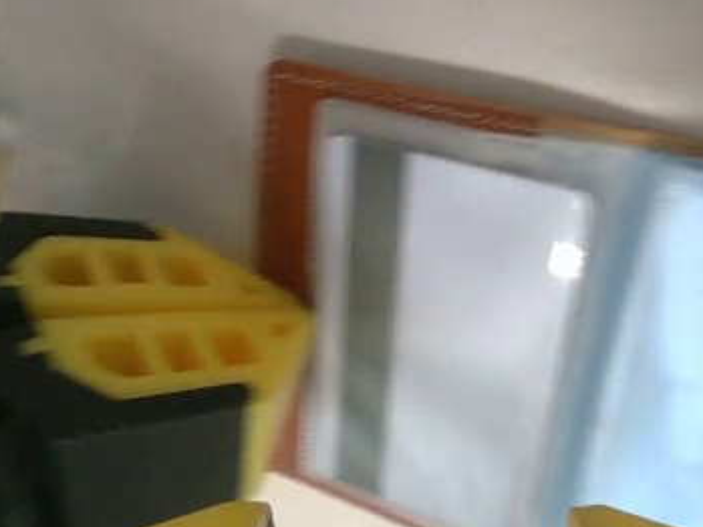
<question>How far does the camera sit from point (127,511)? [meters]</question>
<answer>0.140 metres</answer>
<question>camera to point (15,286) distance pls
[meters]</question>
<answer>0.142 metres</answer>
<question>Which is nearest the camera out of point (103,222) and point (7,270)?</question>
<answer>point (7,270)</answer>
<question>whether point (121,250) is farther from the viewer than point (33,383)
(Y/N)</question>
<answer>Y</answer>
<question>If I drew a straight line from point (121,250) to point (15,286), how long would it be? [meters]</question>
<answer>0.026 metres</answer>
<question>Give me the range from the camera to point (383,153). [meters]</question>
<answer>0.164 metres</answer>
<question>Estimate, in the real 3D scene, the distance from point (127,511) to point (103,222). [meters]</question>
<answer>0.061 metres</answer>
